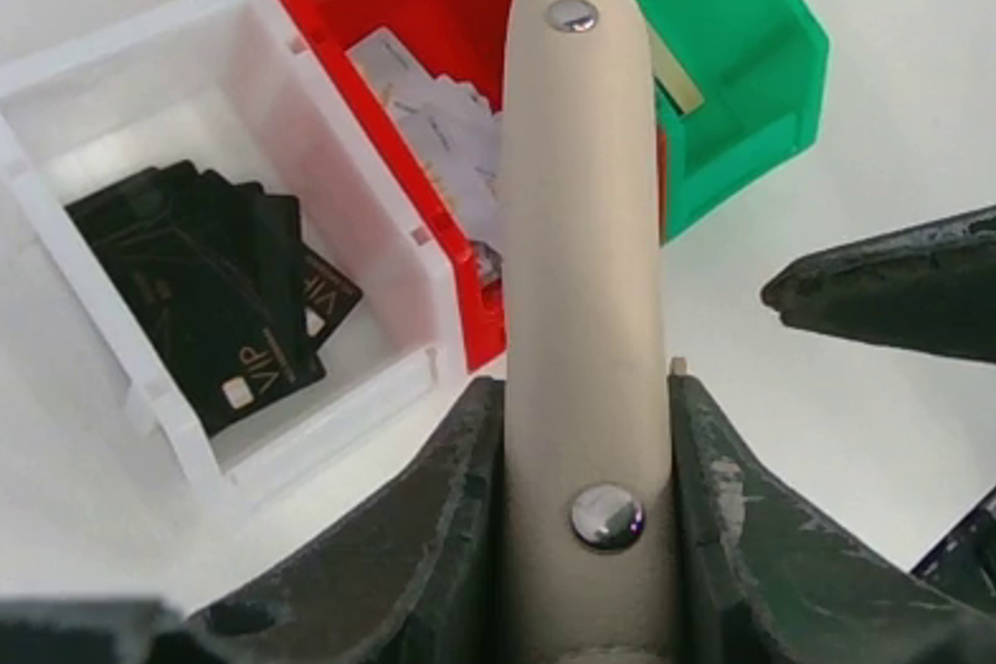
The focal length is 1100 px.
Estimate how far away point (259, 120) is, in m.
0.470
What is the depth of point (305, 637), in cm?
6.8
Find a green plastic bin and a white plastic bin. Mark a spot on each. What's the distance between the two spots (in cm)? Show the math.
Green plastic bin: pixel (746, 39), depth ≈ 57.7 cm
White plastic bin: pixel (193, 84), depth ≈ 46.5 cm
Offset across the image ≈ 25.3 cm
Depth offset = 57.7 − 46.5 = 11.2 cm
Straight-line distance = √(offset across the image² + depth offset²) = √(25.3² + 11.2²) = 27.7 cm
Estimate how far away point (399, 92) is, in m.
0.511
